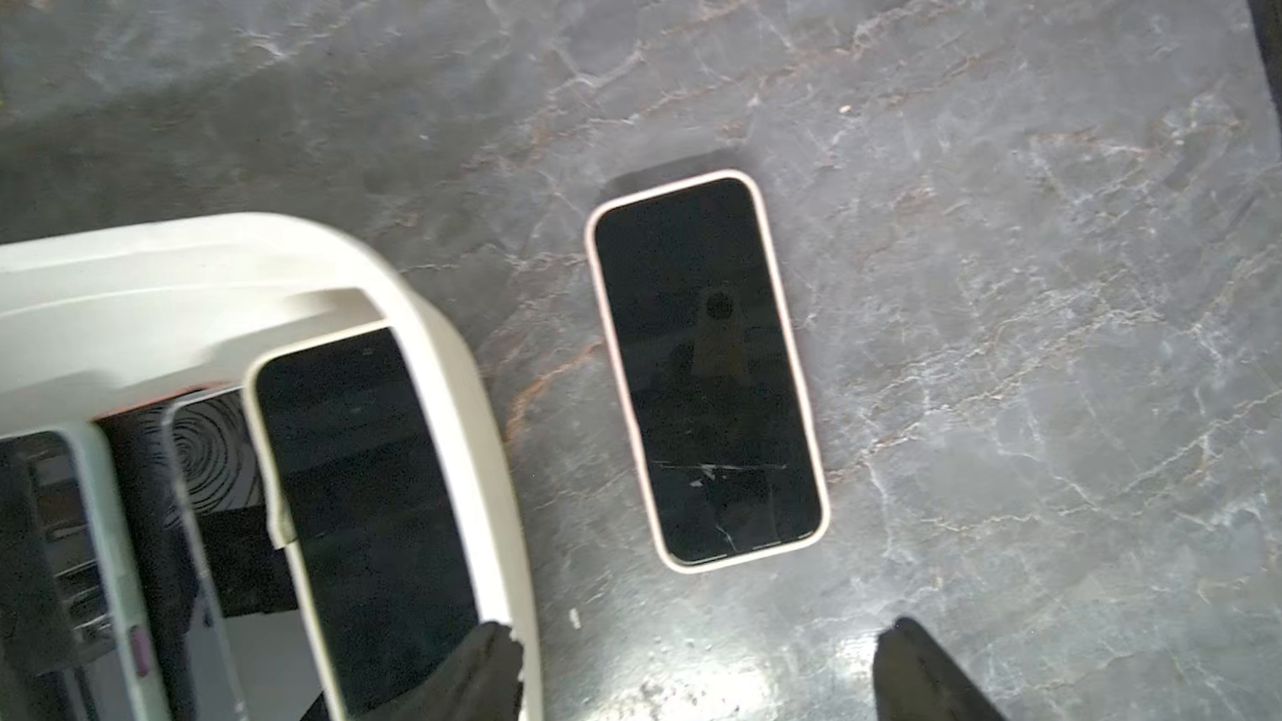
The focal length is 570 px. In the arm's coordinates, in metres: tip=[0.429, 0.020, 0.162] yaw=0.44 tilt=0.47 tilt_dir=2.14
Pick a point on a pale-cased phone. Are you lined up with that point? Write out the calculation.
Pale-cased phone: at (705, 368)
Going straight down, the gripper lands at: (722, 453)
Error right in the image ≈ -0.008 m
Error up in the image ≈ 0.034 m
Image right, in the arm's axes = (cos(yaw), sin(yaw)) = (cos(0.44), sin(0.44)) = (0.905, 0.426)
Image up, in the arm's axes = (-sin(yaw), cos(yaw)) = (-0.426, 0.905)
Move = error right × image right + error up × image up = -0.008 × (0.905, 0.426) + 0.034 × (-0.426, 0.905) = (-0.022, 0.027) m
Target = tip + move = (0.429, 0.020) + (-0.022, 0.027) = (0.407, 0.047) m
Distance to move = √((-0.022)² + 0.027²) = 0.035 m
Lined up (within 0.02 m)? 0.035 ≥ 0.02, so no
